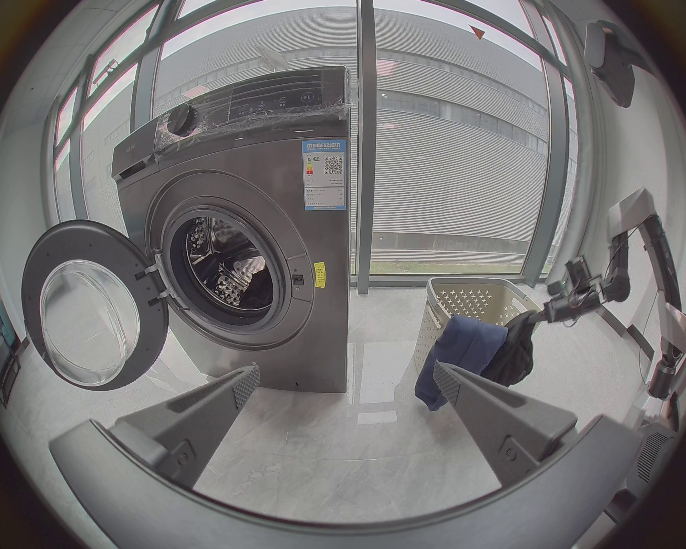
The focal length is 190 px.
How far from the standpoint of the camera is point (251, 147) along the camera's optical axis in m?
0.242

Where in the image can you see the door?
(89, 303)

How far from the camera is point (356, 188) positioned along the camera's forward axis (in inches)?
35.70

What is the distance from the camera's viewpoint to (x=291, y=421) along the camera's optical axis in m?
0.489

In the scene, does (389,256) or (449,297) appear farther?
(389,256)

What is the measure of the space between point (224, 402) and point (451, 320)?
1.509 feet

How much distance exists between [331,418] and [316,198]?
0.626 meters

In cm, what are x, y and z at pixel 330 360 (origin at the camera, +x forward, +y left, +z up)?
(47.6, 3.3, -23.2)

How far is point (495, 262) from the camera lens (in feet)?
4.038

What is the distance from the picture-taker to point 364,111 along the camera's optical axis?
675 millimetres

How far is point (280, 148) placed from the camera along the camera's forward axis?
24.5 centimetres

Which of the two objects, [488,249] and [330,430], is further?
[488,249]

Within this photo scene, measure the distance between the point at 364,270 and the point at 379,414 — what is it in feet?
2.406

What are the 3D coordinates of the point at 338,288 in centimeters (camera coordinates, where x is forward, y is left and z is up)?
(36.5, 0.9, -2.7)

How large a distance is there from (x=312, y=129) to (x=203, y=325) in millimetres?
554

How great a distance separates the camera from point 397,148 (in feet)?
2.927

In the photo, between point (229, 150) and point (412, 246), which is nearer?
point (229, 150)

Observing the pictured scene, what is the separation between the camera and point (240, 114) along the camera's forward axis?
20.9 cm
